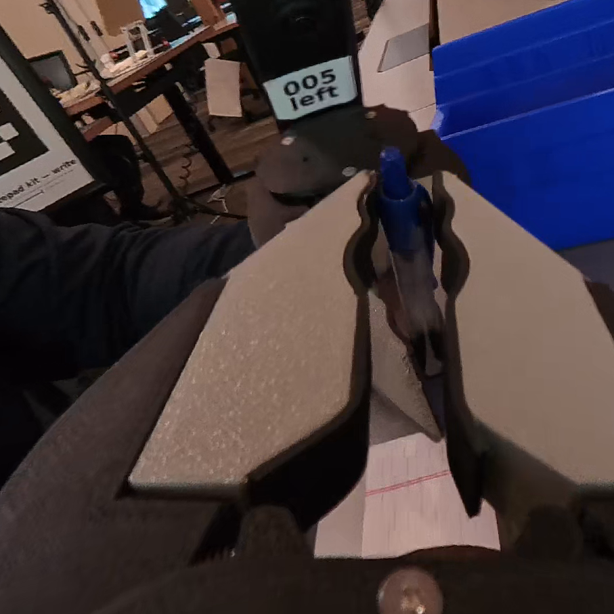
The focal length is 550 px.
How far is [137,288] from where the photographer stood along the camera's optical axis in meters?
0.460

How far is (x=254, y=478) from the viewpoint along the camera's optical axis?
0.229 ft

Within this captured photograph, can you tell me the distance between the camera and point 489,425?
70 millimetres

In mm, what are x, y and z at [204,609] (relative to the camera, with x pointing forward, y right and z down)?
(56, -8, 26)

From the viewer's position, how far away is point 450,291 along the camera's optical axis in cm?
10.3

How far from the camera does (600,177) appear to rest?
0.898 feet

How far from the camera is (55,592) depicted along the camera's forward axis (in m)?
0.064

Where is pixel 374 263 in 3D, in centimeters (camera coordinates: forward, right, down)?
(19.6, 2.7, -1.8)

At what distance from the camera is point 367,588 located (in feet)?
0.180

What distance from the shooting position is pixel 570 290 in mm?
86

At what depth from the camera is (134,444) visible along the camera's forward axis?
0.076m
